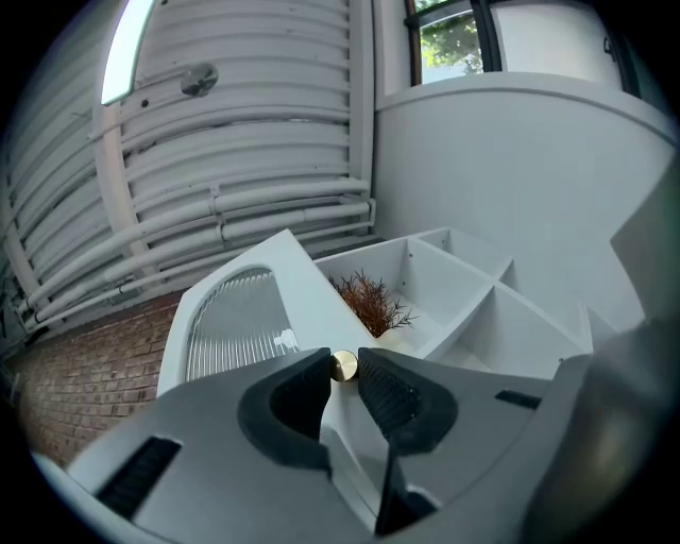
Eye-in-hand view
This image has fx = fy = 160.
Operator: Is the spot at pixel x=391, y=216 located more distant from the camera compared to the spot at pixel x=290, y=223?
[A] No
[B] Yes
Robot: [B] Yes
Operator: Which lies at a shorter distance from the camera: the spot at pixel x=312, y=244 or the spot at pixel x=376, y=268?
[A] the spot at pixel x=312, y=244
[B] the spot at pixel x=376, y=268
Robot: [B] the spot at pixel x=376, y=268
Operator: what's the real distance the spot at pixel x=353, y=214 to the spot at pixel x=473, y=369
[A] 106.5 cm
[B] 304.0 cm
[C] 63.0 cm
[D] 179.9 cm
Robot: [A] 106.5 cm
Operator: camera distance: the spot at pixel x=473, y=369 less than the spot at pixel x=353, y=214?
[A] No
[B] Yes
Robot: [B] Yes
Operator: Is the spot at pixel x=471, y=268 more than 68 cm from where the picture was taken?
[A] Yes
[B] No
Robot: [B] No
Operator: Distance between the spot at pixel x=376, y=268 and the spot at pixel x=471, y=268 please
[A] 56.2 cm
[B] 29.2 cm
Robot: [B] 29.2 cm
